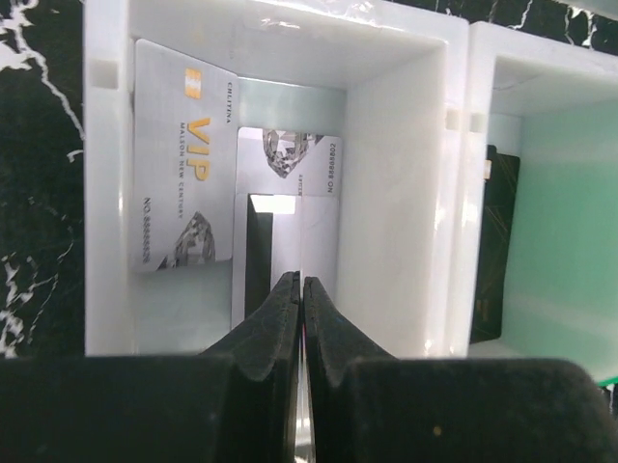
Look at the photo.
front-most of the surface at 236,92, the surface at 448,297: the surface at 448,297
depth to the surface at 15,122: 16.6 cm
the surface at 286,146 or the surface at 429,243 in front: the surface at 429,243
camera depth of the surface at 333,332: 9.2 cm
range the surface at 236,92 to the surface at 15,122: 9.0 cm
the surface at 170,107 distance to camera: 16.4 cm
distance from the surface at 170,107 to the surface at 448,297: 13.0 cm
